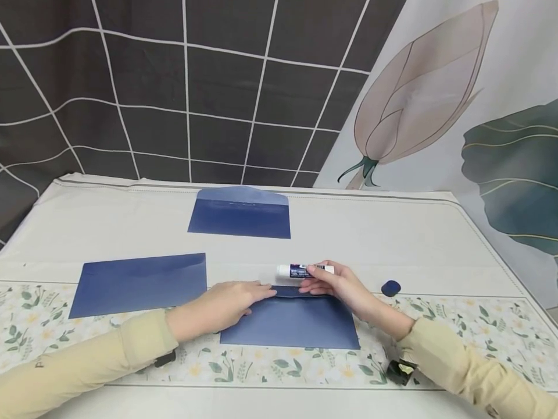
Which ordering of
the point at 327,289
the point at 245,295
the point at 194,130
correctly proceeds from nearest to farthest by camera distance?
the point at 245,295, the point at 327,289, the point at 194,130

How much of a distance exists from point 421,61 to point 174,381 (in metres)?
0.671

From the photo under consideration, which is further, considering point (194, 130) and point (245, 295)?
point (194, 130)

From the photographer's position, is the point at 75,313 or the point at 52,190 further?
the point at 52,190

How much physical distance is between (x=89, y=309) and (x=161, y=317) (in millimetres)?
171

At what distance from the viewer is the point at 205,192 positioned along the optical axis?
2.099 ft

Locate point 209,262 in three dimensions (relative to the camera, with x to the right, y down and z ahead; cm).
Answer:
(-13.2, 11.2, 51.1)

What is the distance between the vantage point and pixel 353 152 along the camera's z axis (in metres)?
0.639

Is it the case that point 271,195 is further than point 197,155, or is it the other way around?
point 271,195

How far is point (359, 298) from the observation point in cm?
41.1

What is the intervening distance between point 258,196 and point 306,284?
0.274 meters

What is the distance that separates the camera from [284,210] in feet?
2.093

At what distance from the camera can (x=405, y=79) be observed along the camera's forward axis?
1.664ft

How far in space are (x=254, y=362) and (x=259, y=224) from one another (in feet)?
0.955

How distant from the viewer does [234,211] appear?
615 mm

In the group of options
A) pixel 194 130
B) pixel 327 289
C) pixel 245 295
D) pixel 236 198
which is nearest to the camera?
pixel 245 295

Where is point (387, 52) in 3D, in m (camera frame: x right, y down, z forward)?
(0.175, -0.283, 0.462)

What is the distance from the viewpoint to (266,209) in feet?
2.076

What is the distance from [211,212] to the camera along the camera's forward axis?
1.971ft

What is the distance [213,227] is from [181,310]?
246 millimetres

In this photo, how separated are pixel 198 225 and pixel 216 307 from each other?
24.5 cm

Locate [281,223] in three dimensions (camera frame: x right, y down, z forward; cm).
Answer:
(0.4, 3.4, 60.9)

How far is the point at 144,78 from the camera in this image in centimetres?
44.0
